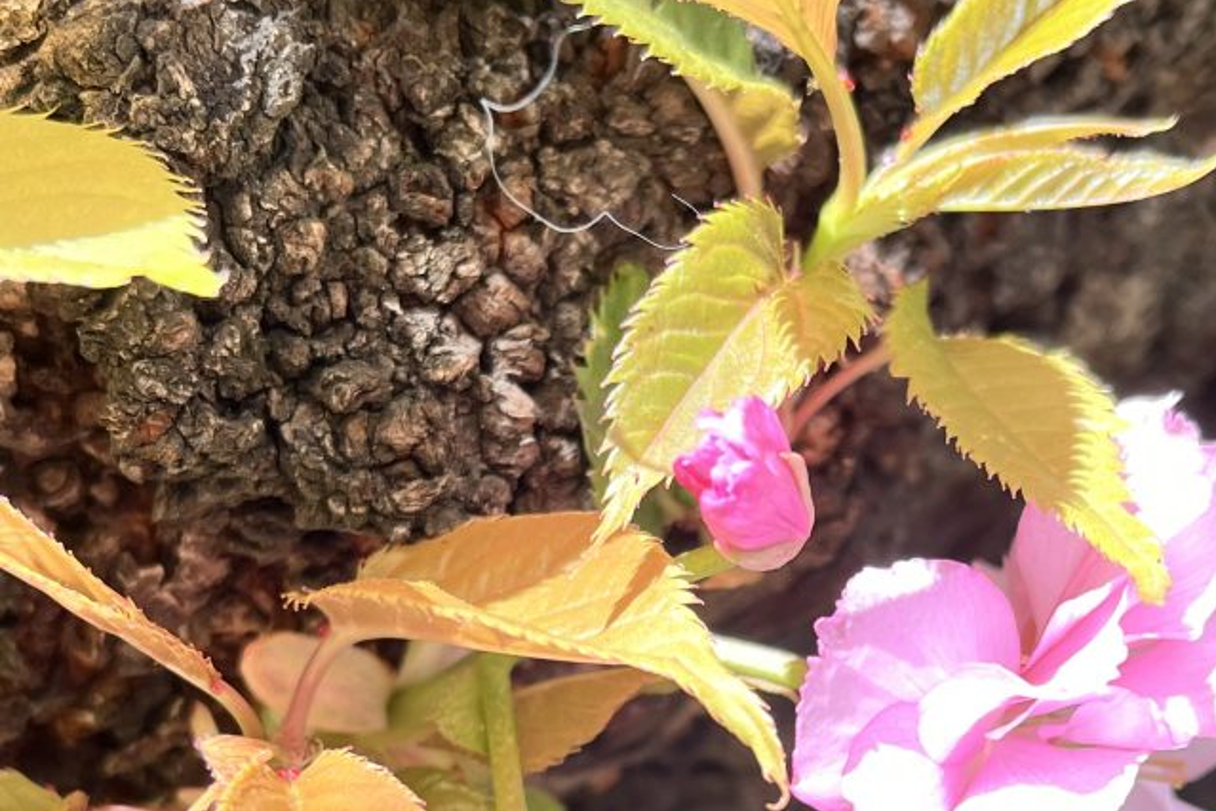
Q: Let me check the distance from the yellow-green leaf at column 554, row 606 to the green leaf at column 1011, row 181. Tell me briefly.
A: approx 43 mm
